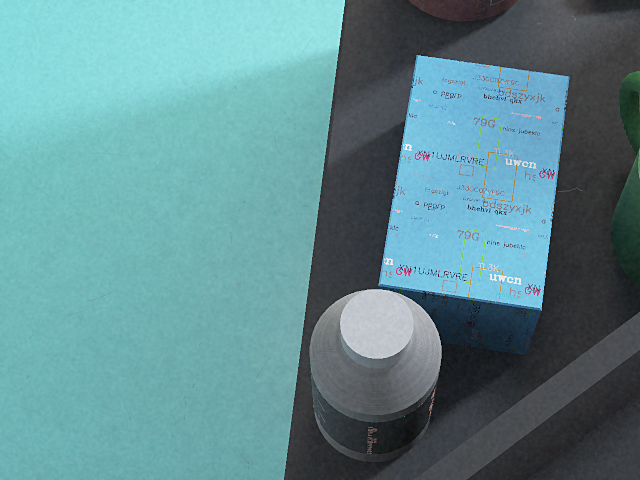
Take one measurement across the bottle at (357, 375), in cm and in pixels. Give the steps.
Real size ≈ 5.4 cm
Edges: (311, 375), (438, 375)
Size in the image = 438 − 311 = 127 px
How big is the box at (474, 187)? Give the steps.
Real size ≈ 13.4 cm
Edges: (453, 343), (492, 66)
Size in the image = √((492 − 453)² + (343 − 66)²) = 280 px
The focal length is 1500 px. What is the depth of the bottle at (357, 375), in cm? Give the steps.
Depth = focal length × real size / size in the image = 1500 × 5.4 / 127 = 63.8 cm
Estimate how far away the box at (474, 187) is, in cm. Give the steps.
Depth = focal length × real size / size in the image = 1500 × 13.4 / 280 = 71.8 cm
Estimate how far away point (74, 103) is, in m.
1.573
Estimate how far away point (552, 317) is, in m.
0.732
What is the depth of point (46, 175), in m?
1.542
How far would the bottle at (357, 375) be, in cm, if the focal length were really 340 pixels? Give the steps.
Depth = focal length × real size / size in the image = 340 × 5.4 / 127 = 14.5 cm
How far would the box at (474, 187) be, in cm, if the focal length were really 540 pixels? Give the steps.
Depth = focal length × real size / size in the image = 540 × 13.4 / 280 = 25.8 cm
